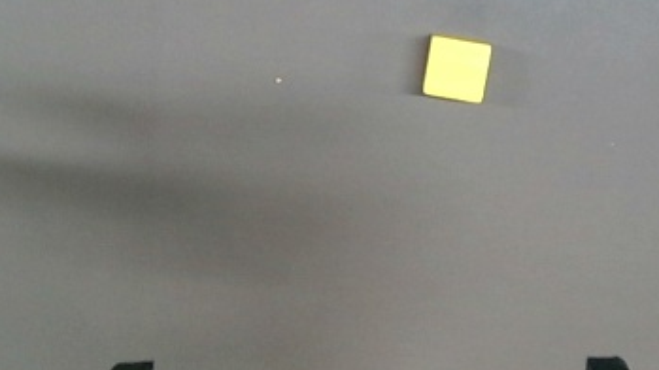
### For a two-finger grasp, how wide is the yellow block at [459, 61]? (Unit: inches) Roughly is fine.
2 in

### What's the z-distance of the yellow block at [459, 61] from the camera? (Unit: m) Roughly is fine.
0.60 m

